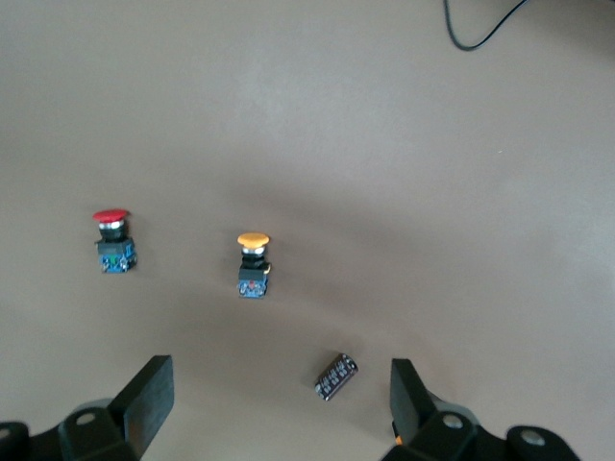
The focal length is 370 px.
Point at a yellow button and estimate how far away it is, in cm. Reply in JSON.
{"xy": [253, 240], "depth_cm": 46.4}
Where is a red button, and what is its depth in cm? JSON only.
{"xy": [106, 216], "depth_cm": 45.7}
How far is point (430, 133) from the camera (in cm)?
45.4
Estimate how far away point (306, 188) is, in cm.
47.2
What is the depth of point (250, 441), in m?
0.56
